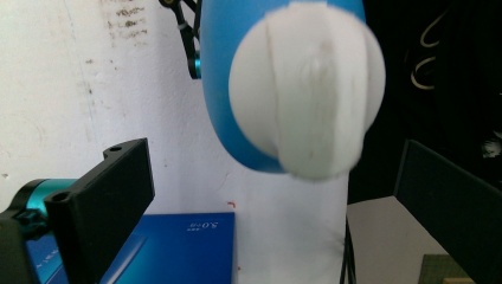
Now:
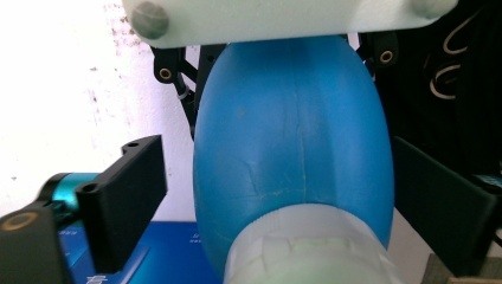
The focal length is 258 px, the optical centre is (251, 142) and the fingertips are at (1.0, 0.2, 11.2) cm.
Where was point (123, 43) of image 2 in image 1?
[119, 35]
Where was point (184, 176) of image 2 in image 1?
[179, 167]
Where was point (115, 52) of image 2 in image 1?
[111, 44]
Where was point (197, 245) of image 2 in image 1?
[195, 233]
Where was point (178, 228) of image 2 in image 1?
[173, 220]
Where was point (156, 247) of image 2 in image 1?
[153, 237]
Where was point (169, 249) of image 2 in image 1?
[166, 237]
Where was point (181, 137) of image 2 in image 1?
[177, 127]
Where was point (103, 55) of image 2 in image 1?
[99, 47]
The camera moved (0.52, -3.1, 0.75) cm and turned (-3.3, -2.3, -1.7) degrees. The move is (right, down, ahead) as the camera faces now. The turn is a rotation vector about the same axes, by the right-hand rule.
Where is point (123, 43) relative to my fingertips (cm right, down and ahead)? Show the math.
Same point in image 1: (119, 35)
Lens distortion: small
Corrected for the turn = (119, 35) rotated by (3.3, 2.3, 1.7) degrees = (132, 16)
Disparity in y = 16 − 43 = -27 px
Pixels from centre = 16 − 142 = -126 px
Depth = (focal length × move down − pixels from centre × move ahead) ÷ disparity = (258 × (-3.1) − (-126) × 0.75) ÷ (-27) = (-799.8 − (-94.5)) ÷ (-27) = -705.3 ÷ (-27) = 26.1 cm
Right of the camera = (x − centre x) × depth ÷ focal length = (123 − 251) × 26.1 ÷ 258 = -12.9 cm
Down from the camera = (y − centre y) × depth ÷ focal length = (43 − 142) × 26.1 ÷ 258 = -10.0 cm
Offset = (right, down, depth) − fingertips = (-12.9, -10.0, 26.1) − (1.0, 0.2, 11.2) = (-13.9, -10.2, 14.9) cm
Between the fingers? no
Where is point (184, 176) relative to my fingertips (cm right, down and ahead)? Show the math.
Same point in image 1: (179, 167)
Lens distortion: small
Corrected for the turn = (179, 167) rotated by (3.3, 2.3, 1.7) degrees = (190, 150)
Disparity in y = 150 − 176 = -26 px
Pixels from centre = 150 − 142 = 8 px
Depth = (focal length × move down − pixels from centre × move ahead) ÷ disparity = (258 × (-3.1) − 8 × 0.75) ÷ (-26) = (-799.8 − 6) ÷ (-26) = -805.8 ÷ (-26) = 31.0 cm
Right of the camera = (x − centre x) × depth ÷ focal length = (184 − 251) × 31.0 ÷ 258 = -8.1 cm
Down from the camera = (y − centre y) × depth ÷ focal length = (176 − 142) × 31.0 ÷ 258 = 4.1 cm
Offset = (right, down, depth) − fingertips = (-8.1, 4.1, 31.0) − (1.0, 0.2, 11.2) = (-9.1, 3.9, 19.8) cm
Between the fingers? no
